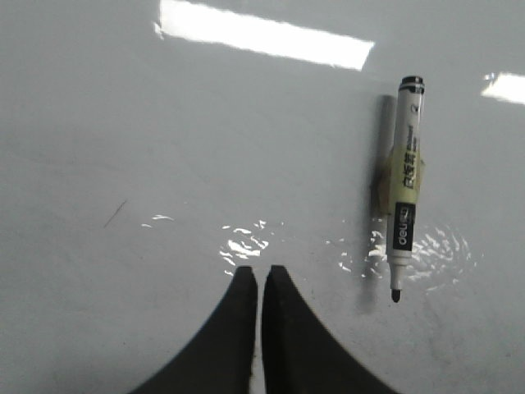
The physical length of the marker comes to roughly 5 inches.
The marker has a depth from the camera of 9 inches.
